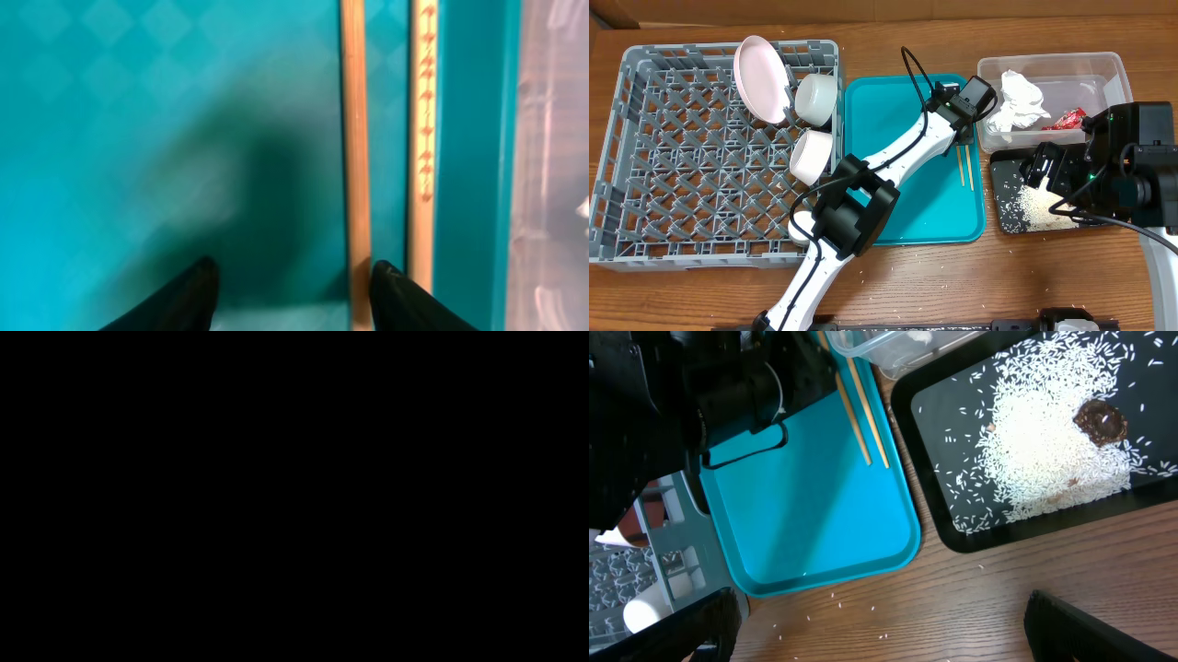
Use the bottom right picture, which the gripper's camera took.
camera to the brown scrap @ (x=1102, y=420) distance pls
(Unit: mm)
254
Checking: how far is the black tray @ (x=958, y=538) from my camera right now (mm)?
327
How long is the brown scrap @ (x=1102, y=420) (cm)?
4.3
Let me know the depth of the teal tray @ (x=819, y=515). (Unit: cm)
39.2
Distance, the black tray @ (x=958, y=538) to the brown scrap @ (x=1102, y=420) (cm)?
17.0
